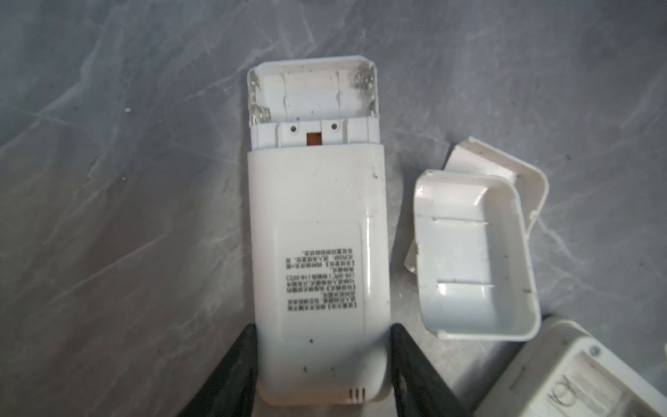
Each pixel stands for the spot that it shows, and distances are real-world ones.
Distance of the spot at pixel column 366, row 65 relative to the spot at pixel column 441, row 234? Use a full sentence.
Measured in 3D, the distance from the spot at pixel column 441, row 234 to the spot at pixel column 366, row 65 is 7.2 cm.
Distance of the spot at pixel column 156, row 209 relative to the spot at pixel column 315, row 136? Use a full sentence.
Measured in 3D, the distance from the spot at pixel column 315, row 136 to the spot at pixel column 156, row 209 is 8.1 cm.
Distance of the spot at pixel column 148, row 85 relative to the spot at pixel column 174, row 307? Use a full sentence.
Measured in 3D, the distance from the spot at pixel column 174, row 307 to the spot at pixel column 148, row 85 is 9.7 cm.
